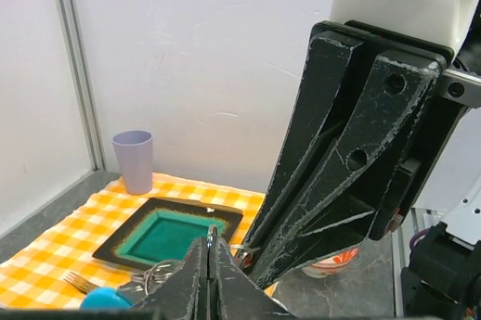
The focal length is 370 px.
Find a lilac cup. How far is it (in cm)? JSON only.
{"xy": [133, 145], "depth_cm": 74.8}
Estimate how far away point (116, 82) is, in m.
0.851
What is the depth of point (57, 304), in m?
0.545
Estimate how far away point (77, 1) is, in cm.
78.3
